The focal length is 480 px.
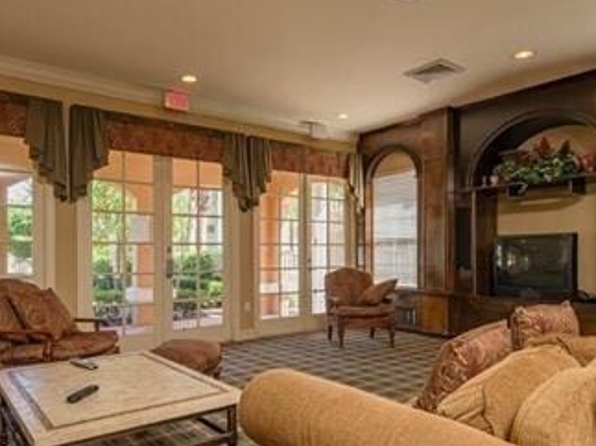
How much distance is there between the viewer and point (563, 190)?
16.2 ft

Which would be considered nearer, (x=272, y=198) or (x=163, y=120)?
(x=163, y=120)

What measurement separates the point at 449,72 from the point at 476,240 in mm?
1847

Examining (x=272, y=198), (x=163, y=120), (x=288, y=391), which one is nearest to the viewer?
(x=288, y=391)

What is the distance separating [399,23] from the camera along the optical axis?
357cm

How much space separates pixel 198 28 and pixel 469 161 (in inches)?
132

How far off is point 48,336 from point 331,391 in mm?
2395

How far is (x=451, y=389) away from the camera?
4.52 feet

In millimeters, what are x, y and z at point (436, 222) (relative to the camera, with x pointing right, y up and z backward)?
(1566, -9, -5646)

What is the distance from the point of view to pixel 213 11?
3286 millimetres

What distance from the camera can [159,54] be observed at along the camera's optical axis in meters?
3.92

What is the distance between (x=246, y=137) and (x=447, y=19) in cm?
253

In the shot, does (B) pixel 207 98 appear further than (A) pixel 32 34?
Yes

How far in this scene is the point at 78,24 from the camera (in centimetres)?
336

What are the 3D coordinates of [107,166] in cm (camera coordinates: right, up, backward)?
(-184, 53, -449)

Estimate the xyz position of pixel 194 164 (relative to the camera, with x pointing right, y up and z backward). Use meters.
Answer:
(-1.14, 0.61, -5.11)

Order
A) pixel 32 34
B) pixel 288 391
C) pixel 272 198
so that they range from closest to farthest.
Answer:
pixel 288 391 < pixel 32 34 < pixel 272 198

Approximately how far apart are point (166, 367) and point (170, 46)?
257 centimetres

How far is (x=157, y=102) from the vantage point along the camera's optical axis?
4.78 m

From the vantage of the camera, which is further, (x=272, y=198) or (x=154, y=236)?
(x=272, y=198)

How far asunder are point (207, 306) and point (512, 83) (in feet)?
12.7

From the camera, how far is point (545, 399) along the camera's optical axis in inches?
43.0

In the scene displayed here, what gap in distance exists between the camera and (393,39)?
385 cm
